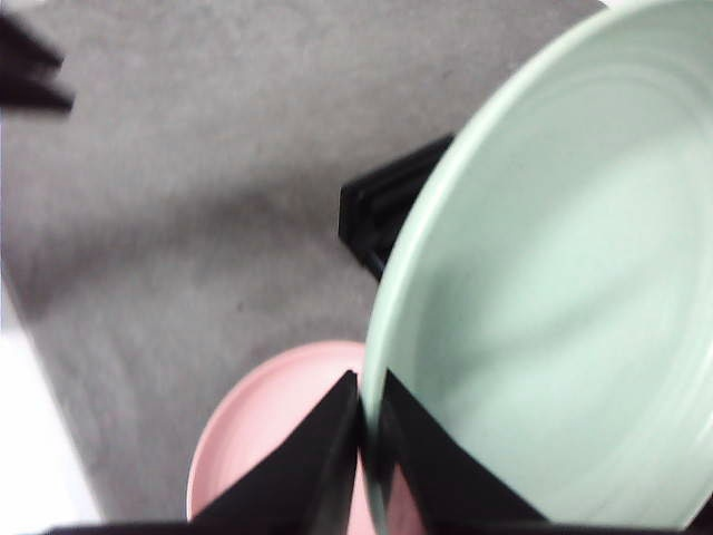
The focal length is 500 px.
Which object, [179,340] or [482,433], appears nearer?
[482,433]

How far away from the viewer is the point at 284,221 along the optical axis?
479mm

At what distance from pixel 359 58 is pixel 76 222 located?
0.356 m

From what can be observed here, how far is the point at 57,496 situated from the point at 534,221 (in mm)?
380

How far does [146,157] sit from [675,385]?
482mm

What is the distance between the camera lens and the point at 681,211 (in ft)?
0.541

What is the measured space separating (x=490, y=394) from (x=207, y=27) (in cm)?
59.9

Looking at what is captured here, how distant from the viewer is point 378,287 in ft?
1.481

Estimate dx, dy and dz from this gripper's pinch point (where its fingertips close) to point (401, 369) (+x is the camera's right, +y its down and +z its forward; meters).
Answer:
(0.008, -0.003, 0.006)

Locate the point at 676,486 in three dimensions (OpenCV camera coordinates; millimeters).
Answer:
(119, 84, 192)

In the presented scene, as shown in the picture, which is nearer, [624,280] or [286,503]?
[286,503]

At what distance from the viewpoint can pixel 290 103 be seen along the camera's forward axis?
554 millimetres

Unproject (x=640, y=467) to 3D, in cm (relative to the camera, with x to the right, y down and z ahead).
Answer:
(10.5, 7.7, 19.4)

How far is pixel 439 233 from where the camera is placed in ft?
0.402

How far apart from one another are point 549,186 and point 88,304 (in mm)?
406

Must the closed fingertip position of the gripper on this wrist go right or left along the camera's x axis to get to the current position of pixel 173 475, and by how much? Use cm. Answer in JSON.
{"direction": "left", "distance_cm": 14.0}

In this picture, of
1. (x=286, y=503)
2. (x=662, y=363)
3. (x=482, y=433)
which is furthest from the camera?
(x=662, y=363)

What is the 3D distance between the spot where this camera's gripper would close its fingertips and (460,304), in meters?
0.034

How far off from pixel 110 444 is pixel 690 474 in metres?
0.363

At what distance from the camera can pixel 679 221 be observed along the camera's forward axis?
0.166 meters

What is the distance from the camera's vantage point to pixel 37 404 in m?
0.381

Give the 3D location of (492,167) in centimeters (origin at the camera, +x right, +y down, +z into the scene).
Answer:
(3.1, -2.4, 12.2)

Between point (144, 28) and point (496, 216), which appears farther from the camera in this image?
point (144, 28)

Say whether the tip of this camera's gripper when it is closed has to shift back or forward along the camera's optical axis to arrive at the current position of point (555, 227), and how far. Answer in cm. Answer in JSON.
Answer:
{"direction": "forward", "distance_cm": 2.0}

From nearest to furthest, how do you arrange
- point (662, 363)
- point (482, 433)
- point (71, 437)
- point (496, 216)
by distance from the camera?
point (496, 216) < point (482, 433) < point (662, 363) < point (71, 437)

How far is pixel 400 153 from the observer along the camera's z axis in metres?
0.530

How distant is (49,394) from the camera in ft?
1.265
